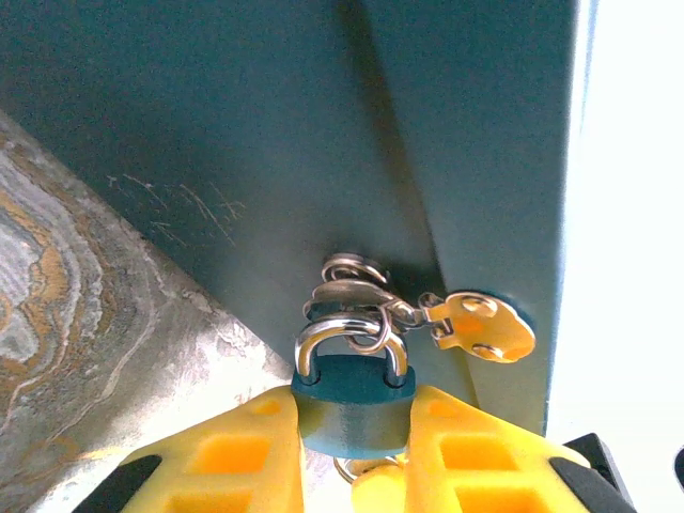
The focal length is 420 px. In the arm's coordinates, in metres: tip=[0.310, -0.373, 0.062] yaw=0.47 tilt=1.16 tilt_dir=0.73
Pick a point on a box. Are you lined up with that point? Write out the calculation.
Box: pixel (266, 128)
Where the gripper would land, going straight down: (202, 373)
Offset right in the picture ≈ -0.029 m, ignoring height (the point only appears right of the landing spot because of the viewpoint)
Offset up in the picture ≈ 0.058 m
Picture right, in the arm's axes = (cos(yaw), sin(yaw)) = (cos(0.47), sin(0.47)) = (0.892, 0.453)
Picture up, in the arm's axes = (-sin(yaw), cos(yaw)) = (-0.453, 0.892)
Move = offset right · picture right + offset up · picture up = -0.029 · (0.892, 0.453) + 0.058 · (-0.453, 0.892) = (-0.052, 0.039) m
New position = tip + move = (0.310, -0.373) + (-0.052, 0.039) = (0.258, -0.334) m
Distance to move = √((-0.052)² + 0.039²) = 0.065 m
Lined up (within 0.02 m)? 0.065 ≥ 0.02, so no
